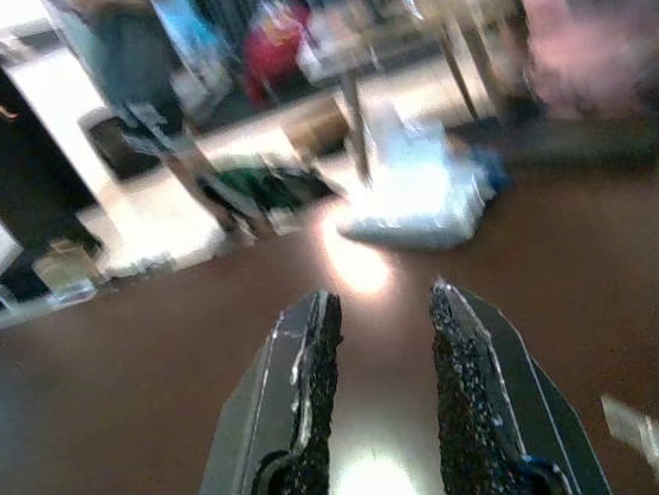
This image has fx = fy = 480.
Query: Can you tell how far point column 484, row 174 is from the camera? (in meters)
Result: About 0.528 meters
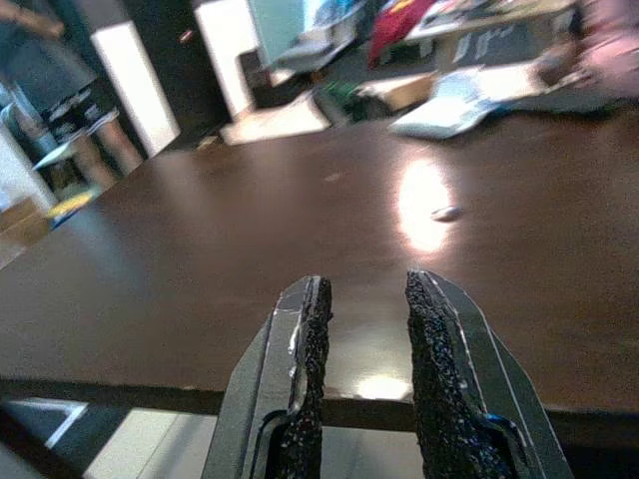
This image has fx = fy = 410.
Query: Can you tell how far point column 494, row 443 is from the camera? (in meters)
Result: About 0.063 meters
